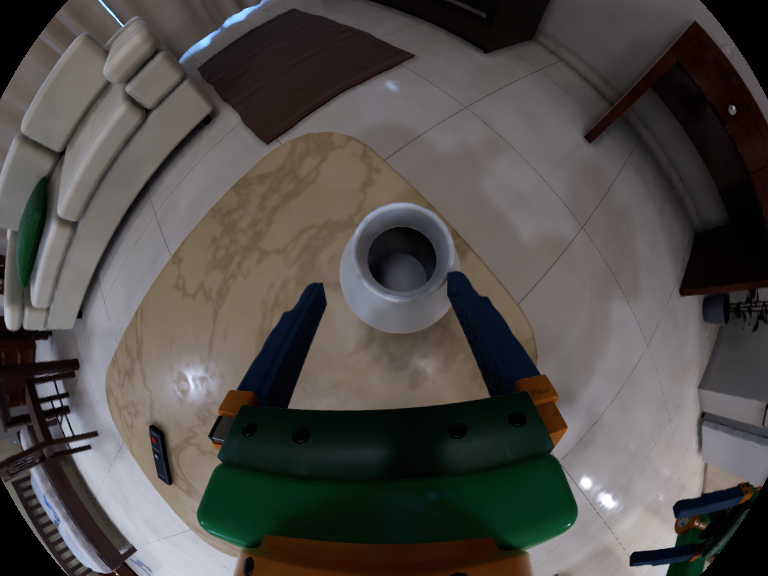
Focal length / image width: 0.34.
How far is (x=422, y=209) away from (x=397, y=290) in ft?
0.621

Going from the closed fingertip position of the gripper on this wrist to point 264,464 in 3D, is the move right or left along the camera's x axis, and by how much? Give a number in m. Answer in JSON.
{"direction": "left", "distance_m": 0.028}

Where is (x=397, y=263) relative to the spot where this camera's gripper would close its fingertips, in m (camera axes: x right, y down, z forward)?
(0.018, -0.035, 0.195)

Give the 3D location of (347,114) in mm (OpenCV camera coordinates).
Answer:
(-131, -621, 772)

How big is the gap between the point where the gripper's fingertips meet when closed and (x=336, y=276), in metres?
0.218

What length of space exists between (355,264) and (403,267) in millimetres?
189

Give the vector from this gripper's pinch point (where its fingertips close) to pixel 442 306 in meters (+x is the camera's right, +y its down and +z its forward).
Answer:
(0.057, 0.018, 0.083)

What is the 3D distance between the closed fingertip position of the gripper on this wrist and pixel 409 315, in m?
0.076

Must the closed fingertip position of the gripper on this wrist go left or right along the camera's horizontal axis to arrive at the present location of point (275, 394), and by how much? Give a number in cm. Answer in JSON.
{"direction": "left", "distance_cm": 4.1}

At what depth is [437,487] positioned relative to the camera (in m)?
0.039

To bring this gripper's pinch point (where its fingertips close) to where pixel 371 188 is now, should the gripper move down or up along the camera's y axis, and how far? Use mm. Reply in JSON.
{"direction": "up", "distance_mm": 156}

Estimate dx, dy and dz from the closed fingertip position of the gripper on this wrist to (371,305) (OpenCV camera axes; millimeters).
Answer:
(-13, 16, 69)

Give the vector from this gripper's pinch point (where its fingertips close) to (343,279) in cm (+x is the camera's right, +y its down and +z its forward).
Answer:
(-4.3, -0.9, 9.6)

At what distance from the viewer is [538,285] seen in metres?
0.696

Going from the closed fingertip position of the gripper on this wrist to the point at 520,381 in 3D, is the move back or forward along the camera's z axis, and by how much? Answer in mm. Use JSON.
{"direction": "back", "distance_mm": 97}

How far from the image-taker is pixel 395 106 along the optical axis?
2.518 ft

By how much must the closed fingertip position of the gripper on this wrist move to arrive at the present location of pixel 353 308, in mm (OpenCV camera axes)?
(-33, 21, 102)

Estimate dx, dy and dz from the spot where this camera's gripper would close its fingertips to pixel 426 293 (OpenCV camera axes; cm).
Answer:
(2.8, 0.3, 0.8)

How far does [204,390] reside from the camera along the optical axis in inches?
14.47

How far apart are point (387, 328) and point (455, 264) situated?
0.312 feet
